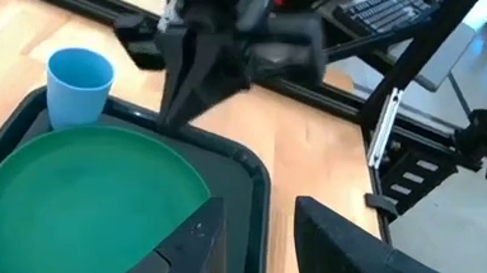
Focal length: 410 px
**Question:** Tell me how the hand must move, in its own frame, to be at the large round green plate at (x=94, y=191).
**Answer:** 16.8 centimetres to the left, 16.9 centimetres down and 35.3 centimetres forward.

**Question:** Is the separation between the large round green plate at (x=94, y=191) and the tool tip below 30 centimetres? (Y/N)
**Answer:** N.

